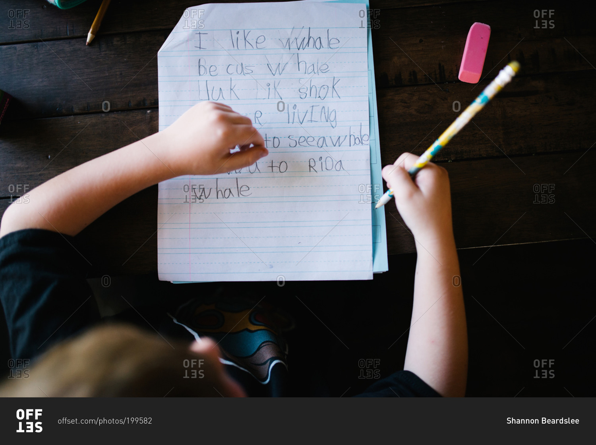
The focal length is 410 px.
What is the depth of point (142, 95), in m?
0.43
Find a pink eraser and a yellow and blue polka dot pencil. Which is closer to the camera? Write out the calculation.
Pink eraser: at (474, 53), depth ≈ 41.7 cm
Yellow and blue polka dot pencil: at (459, 123), depth ≈ 33.9 cm
Depths: 33.9 < 41.7
Answer: yellow and blue polka dot pencil
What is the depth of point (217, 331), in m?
0.47
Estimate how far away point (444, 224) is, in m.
0.40
